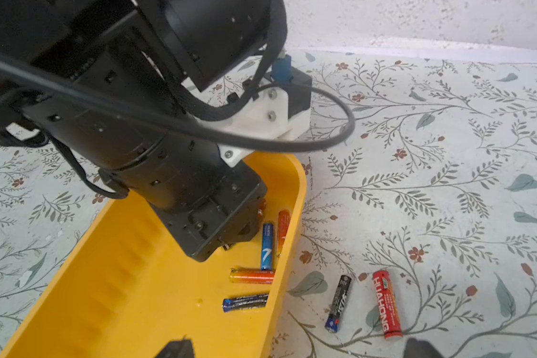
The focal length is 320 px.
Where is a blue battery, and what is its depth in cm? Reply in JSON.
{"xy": [268, 245], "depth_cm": 28.7}
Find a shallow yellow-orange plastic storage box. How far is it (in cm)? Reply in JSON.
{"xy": [128, 296], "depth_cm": 28.2}
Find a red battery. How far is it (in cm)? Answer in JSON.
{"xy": [388, 312], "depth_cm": 24.0}
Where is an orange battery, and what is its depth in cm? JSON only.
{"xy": [242, 274], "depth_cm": 27.6}
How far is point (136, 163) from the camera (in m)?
0.167
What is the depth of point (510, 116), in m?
0.368
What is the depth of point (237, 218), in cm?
21.1
